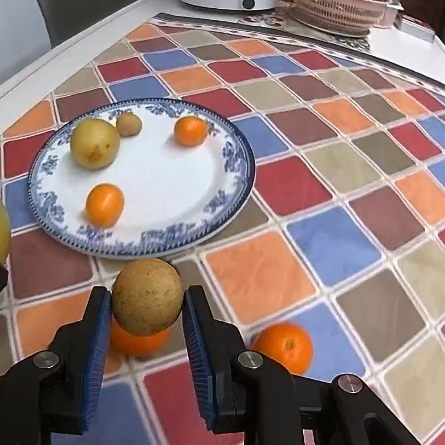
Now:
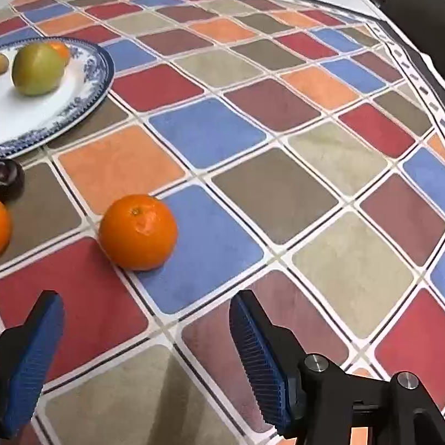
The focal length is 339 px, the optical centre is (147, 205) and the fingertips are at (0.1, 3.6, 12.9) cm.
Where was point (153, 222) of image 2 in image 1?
[299, 352]
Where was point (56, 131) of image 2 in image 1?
[207, 233]
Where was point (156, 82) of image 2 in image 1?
[290, 180]
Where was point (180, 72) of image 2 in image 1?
[311, 169]
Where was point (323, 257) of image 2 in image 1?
[406, 375]
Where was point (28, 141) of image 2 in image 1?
[179, 238]
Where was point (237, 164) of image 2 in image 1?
[357, 284]
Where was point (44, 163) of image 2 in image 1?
[192, 261]
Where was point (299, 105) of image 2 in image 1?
[408, 219]
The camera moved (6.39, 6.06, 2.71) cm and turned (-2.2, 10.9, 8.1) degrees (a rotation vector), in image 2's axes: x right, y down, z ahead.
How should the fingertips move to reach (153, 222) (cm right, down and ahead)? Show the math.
Match in image 1: (299, 352)
Lens distortion: too large to triangulate
Depth ~ 16.1 cm
Right of the camera = (x - centre x) * depth / focal length = (153 - 147) * 16.1 / 339 = 0.3 cm
Down from the camera = (y - centre y) * depth / focal length = (222 - 205) * 16.1 / 339 = 0.8 cm
From the fingertips = (right, down, depth) - fingertips = (0.3, 0.8, 16.1) - (0.1, 3.6, 12.9) = (0.2, -2.8, 3.2) cm
Between the fingers? no
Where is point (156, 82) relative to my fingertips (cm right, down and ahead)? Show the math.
Match in image 1: (290, 180)
Lens distortion: large, but it has little effect on this depth
Corrected for the turn = (290, 180) rotated by (2.2, -10.9, -8.1) degrees = (214, 154)
Disparity in y = 154 - 82 = 72 px
Pixels from centre = 154 - 205 = -51 px
Depth = (focal length * move down - pixels from centre * move ahead) / disparity = (339 * 6.06 - (-51) * 2.71) / 72 = (2054.34 - (-138.21)) / 72 = 2192.55 / 72 = 30.5 cm
Right of the camera ~ 0.9 cm
Down from the camera ~ -11.6 cm
From the fingertips = (right, down, depth) - fingertips = (0.9, -11.6, 30.5) - (0.1, 3.6, 12.9) = (0.8, -15.2, 17.6) cm
Between the fingers? no
